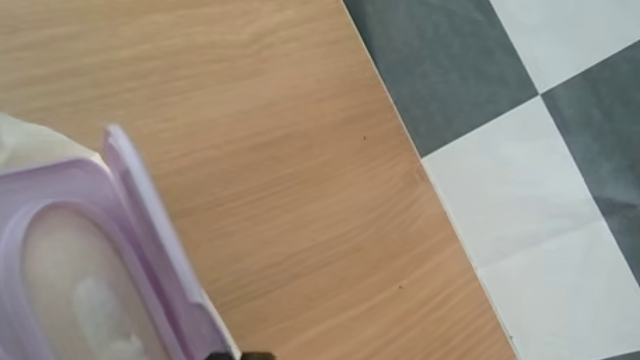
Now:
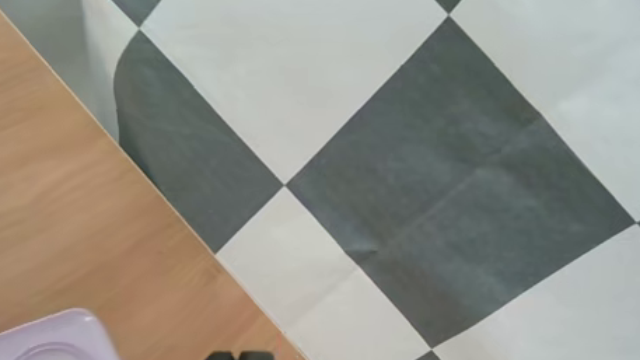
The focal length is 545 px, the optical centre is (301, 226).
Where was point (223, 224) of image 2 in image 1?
[443, 125]
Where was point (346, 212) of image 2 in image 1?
[614, 146]
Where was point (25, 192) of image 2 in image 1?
[241, 29]
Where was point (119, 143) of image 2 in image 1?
[345, 3]
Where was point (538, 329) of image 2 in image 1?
out of view
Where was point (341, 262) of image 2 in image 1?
[582, 206]
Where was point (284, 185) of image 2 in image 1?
[540, 94]
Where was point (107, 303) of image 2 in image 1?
[299, 176]
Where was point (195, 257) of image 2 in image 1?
[399, 154]
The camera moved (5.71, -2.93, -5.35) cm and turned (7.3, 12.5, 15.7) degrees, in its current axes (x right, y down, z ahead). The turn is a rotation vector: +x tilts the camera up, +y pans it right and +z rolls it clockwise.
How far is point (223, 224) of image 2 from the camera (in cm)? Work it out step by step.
Same point in image 1: (443, 125)
Lens distortion: small
With the camera's turn undone = (443, 125) rotated by (-7.3, -12.5, -15.7) degrees = (299, 180)
Parallax in x = 299 - 223 = 76 px
Pixels from centre = 299 - 301 = -2 px
Depth = (focal length * move right - pixels from centre * move ahead) / parallax = (545 * 5.71 - (-2) * (-5.35)) / 76 = (3111.95 - 10.7) / 76 = 3101.25 / 76 = 40.8 cm
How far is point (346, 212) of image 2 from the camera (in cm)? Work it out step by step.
Same point in image 1: (614, 146)
Lens distortion: small
With the camera's turn undone = (614, 146) rotated by (-7.3, -12.5, -15.7) degrees = (449, 161)
Parallax in x = 449 - 346 = 103 px
Pixels from centre = 449 - 301 = 148 px
Depth = (focal length * move right - pixels from centre * move ahead) / parallax = (545 * 5.71 - 148 * (-5.35)) / 103 = (3111.95 - (-791.8)) / 103 = 3903.75 / 103 = 37.9 cm
